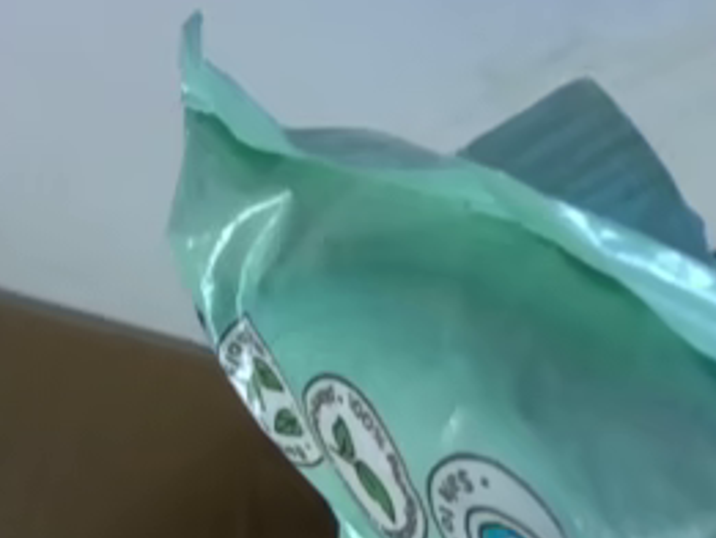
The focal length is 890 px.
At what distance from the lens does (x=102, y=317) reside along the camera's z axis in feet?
2.779

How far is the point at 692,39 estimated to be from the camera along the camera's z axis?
24.9cm

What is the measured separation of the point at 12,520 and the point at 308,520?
26.2 centimetres

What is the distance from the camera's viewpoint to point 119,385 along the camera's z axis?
857 millimetres

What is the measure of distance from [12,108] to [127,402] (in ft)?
1.529

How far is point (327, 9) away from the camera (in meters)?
0.289

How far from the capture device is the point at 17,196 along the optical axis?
1.828 feet

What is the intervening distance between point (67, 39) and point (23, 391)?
540mm

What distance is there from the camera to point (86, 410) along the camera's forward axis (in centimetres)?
84.4

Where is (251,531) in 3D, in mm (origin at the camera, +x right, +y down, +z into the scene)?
(-96, 243, 843)

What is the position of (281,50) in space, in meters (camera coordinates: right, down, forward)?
(-0.024, -0.074, 0.321)

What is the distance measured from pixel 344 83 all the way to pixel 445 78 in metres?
0.040

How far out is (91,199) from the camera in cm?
53.1

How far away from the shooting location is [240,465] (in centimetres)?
87.8

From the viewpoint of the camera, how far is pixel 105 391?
852 millimetres

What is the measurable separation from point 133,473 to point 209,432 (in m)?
0.076

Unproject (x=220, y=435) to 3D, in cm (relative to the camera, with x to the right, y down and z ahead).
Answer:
(-12.6, 15.9, 87.8)

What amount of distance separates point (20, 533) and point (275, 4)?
65.0 cm
